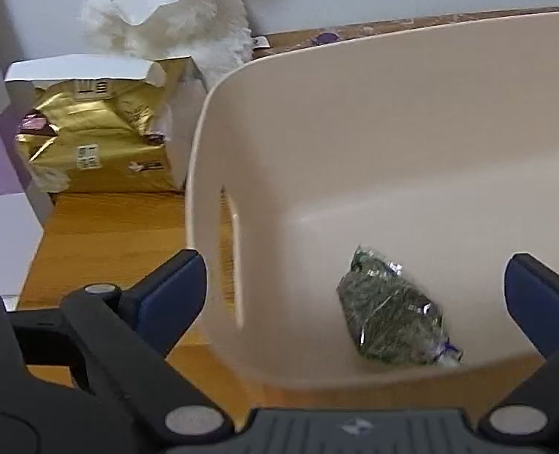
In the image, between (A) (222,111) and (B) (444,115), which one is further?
(B) (444,115)

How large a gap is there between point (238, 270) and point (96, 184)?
0.199 m

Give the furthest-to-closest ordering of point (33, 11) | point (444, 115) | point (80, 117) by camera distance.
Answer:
point (33, 11) > point (80, 117) > point (444, 115)

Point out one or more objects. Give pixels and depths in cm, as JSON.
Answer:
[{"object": "beige bin", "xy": [512, 29], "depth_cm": 29.0}]

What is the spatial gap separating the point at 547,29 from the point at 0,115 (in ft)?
1.763

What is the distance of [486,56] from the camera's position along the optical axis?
302 mm

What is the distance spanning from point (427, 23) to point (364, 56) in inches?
11.44

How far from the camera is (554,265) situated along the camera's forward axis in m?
0.302

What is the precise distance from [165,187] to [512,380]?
1.019 ft

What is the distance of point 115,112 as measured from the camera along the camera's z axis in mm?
403

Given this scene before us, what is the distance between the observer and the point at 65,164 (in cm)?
40.7

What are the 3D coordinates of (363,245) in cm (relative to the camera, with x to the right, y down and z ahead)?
(5.2, 1.2, 34.5)

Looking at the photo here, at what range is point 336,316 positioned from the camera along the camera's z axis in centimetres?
31.1

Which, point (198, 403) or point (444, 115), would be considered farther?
point (444, 115)

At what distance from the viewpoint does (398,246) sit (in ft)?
1.108

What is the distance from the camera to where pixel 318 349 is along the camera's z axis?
11.72 inches

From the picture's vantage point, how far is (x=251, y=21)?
56.5 centimetres

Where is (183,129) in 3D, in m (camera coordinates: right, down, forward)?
(-0.074, -0.073, 0.416)
